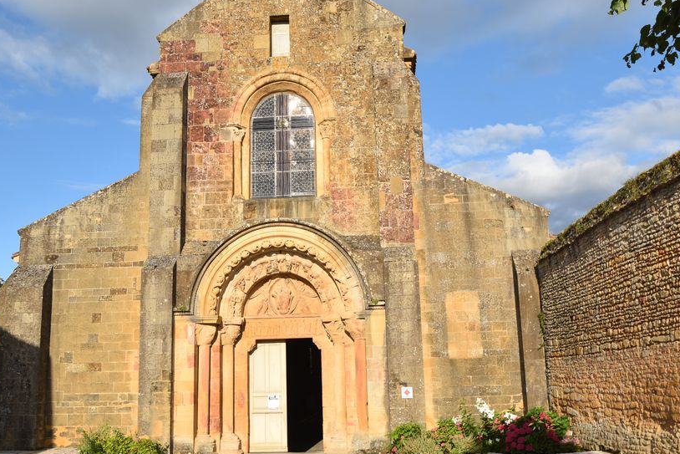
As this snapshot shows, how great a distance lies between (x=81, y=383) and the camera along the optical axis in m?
14.7

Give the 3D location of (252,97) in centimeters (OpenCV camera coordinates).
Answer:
(-195, -289, 1579)

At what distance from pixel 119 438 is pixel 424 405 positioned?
19.2 ft

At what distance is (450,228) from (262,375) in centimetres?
498

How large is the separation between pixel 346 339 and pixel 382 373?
105 cm

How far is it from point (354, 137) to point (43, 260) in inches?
287

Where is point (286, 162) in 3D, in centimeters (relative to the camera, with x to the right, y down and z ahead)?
(-117, -142, 1570)

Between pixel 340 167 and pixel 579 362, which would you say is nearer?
pixel 579 362

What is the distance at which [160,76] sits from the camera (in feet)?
51.3

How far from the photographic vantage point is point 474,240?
14.9 meters

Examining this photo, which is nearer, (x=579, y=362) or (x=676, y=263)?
(x=676, y=263)

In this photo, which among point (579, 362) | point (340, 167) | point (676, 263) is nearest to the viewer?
point (676, 263)

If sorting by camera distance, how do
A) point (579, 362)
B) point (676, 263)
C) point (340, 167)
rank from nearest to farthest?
point (676, 263)
point (579, 362)
point (340, 167)

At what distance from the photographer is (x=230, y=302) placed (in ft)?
48.1

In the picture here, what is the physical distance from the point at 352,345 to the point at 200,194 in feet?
15.0

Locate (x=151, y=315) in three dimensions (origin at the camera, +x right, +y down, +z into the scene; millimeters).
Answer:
(-3736, 1754, 14050)

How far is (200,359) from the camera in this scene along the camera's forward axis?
14301 mm

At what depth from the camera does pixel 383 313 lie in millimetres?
14167

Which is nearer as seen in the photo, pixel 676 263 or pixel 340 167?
pixel 676 263

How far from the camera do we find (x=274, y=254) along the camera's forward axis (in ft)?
48.6

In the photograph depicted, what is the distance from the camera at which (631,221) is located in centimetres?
1097

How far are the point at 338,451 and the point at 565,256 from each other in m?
5.69

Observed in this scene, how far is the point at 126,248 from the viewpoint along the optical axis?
15.2 metres
